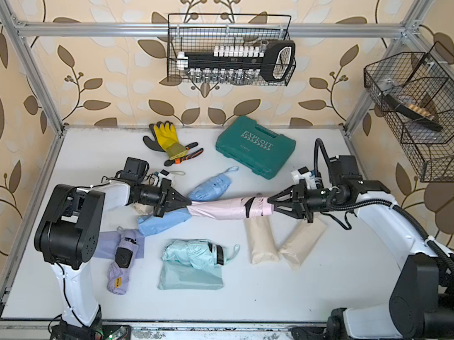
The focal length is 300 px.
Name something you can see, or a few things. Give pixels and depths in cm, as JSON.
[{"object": "black socket set holder", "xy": [272, 60], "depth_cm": 85.3}, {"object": "tool in right basket", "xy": [411, 111], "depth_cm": 75.2}, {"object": "orange black pliers", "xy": [169, 162], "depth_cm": 110.6}, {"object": "yellow black work glove", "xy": [164, 138], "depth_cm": 115.9}, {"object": "green plastic tool case", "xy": [242, 140], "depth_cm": 112.5}]
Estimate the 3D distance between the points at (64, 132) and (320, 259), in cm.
104.4
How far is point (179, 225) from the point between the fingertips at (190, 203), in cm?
10.3
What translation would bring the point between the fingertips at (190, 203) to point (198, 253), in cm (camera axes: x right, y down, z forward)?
2.2, 13.5, -4.4
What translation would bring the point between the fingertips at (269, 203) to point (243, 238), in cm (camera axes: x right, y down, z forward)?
-4.9, 12.3, 11.2
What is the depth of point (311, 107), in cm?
118.7
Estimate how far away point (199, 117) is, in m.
1.232
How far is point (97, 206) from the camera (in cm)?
54.7
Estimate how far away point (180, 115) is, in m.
1.228
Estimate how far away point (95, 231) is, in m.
0.558
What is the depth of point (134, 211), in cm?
98.5
